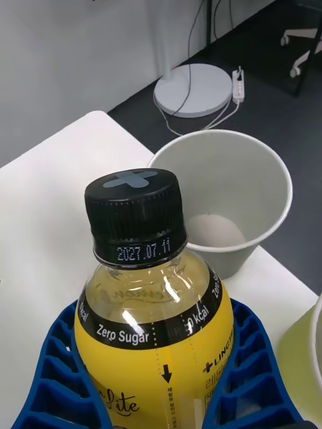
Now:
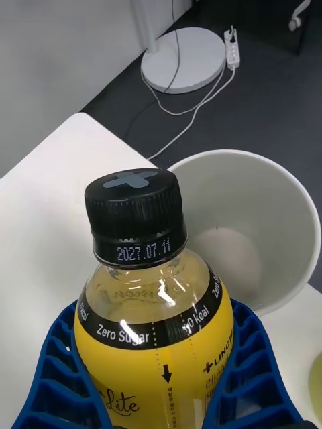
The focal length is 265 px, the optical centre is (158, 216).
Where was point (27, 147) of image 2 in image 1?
hidden
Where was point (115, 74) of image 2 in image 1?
[129, 94]
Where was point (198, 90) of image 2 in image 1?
[204, 117]
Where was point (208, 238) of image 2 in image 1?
[200, 223]
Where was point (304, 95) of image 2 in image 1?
[299, 132]
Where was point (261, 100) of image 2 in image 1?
[261, 132]
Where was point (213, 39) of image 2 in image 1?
[222, 75]
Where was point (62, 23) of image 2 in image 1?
[89, 43]
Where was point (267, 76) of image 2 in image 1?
[268, 112]
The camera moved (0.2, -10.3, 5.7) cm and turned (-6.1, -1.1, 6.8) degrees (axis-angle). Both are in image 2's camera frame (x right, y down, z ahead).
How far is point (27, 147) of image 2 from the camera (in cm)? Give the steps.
Same point in image 1: hidden, so can't triangulate
Depth ≈ 159.7 cm
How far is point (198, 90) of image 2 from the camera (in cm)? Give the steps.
Same point in image 1: (204, 117)
Lens distortion: small
Corrected for the turn = (204, 117) rotated by (6.1, 1.1, -6.8) degrees = (197, 78)
Parallax in y = 78 - 90 = -12 px
Pixels from centre = 78 - 216 = -138 px
Depth = (focal length · move down - pixels from centre · move ahead) / parallax = (265 · (-10.3) - (-138) · 5.7) / (-12) = (-2729.5 - (-786.6)) / (-12) = -1942.9 / (-12) = 161.9 cm
